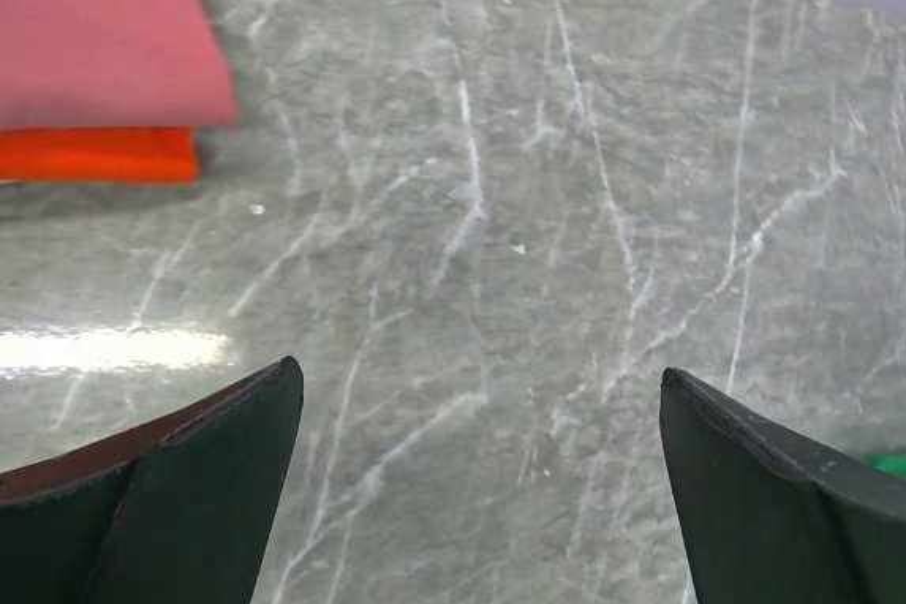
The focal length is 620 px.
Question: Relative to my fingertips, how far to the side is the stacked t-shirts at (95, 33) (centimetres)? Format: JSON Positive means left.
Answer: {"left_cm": 17.3}

